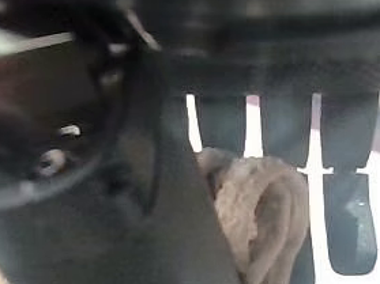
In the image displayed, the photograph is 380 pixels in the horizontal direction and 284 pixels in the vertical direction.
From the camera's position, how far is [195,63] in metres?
0.066

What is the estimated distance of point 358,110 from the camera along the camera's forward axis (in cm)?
10.1

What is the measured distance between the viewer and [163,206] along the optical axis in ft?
0.204

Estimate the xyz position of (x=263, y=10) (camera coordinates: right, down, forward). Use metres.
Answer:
(0.009, -0.016, 0.053)

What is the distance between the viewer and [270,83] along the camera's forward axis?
75 millimetres

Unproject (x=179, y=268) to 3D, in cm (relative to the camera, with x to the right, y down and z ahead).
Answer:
(-0.2, 2.1, 6.6)

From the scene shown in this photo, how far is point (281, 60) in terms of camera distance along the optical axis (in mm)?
62

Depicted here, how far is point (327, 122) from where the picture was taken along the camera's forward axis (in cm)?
10.4

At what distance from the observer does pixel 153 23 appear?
57mm

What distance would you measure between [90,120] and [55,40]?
11mm

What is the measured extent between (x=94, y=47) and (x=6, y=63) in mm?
12

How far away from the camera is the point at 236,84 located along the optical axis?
0.249 feet

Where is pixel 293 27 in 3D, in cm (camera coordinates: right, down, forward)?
(1.4, -1.5, 5.5)

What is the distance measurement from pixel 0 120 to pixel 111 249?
2.4cm

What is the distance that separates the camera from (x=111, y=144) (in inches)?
2.24
